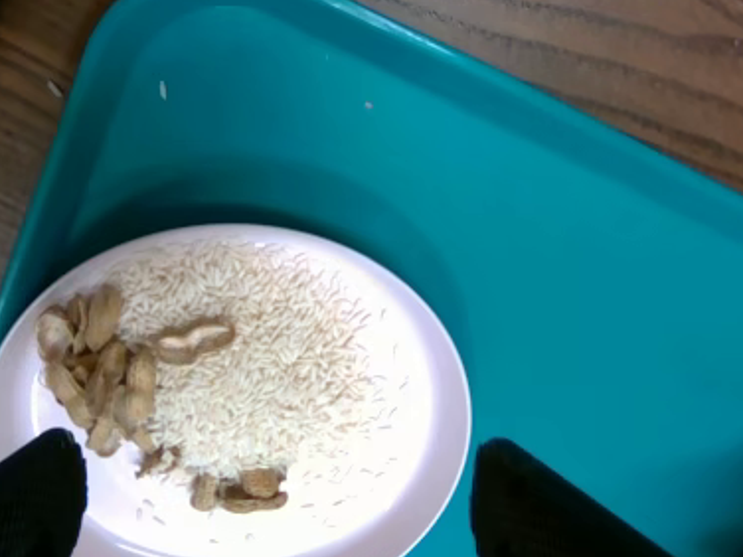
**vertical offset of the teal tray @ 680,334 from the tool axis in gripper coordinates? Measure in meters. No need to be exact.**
0.08 meters down.

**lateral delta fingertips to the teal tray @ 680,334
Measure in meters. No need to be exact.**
0.17 meters to the right.

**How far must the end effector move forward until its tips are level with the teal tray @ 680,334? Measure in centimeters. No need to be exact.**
Approx. 15 centimeters.

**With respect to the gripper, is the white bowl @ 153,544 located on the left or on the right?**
Left.

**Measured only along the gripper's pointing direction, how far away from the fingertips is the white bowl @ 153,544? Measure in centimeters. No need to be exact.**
Approx. 12 centimeters.

